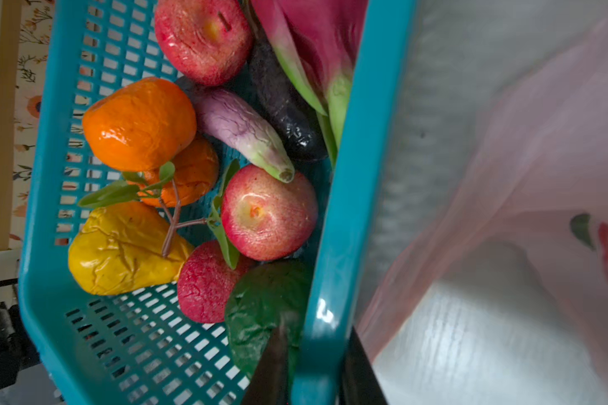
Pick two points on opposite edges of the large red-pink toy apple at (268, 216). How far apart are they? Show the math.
Physical span ≈ 4.5 cm
Endpoints: (263, 260), (274, 178)
Span in pixels = sqrt((274 - 263)^2 + (260 - 178)^2) = 83 px
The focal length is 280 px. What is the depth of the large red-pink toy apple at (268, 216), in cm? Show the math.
Distance = focal length * physical span / span in pixels = 280 * 4.5 / 83 = 15.2 cm
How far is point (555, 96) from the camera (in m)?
0.133
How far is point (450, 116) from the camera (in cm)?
15.8
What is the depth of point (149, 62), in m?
0.236
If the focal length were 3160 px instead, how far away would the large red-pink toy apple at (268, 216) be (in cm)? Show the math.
Distance = focal length * physical span / span in pixels = 3160 * 4.5 / 83 = 171.3 cm
